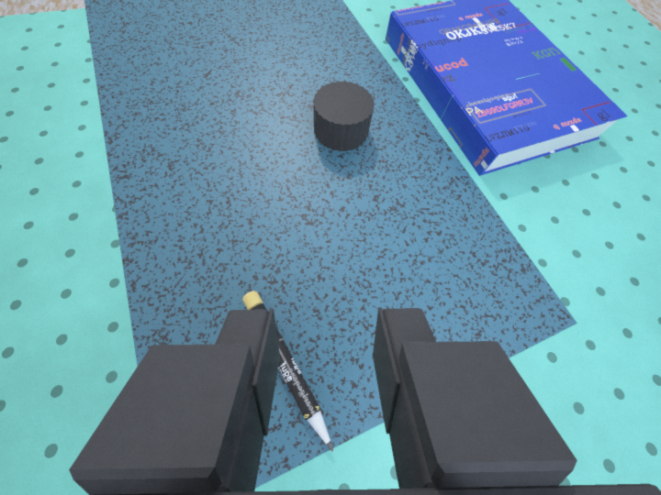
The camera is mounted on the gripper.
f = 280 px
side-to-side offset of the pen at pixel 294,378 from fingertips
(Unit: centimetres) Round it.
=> Approximately 2 cm left.
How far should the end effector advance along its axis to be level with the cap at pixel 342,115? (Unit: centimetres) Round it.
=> The cap at pixel 342,115: 16 cm.
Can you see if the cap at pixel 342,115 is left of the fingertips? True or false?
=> false
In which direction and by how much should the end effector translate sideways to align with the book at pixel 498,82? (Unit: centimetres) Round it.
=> 14 cm right, roughly.
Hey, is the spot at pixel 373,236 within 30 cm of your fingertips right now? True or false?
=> true
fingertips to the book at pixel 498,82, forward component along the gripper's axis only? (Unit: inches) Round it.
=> 8 in from the fingertips.
